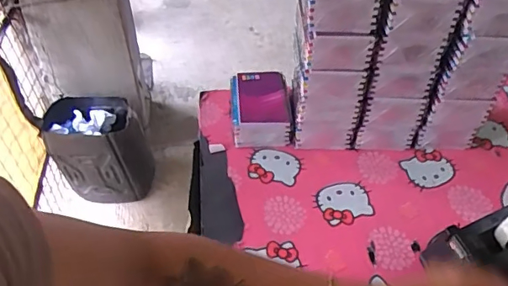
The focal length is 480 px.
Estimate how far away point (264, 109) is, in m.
0.770
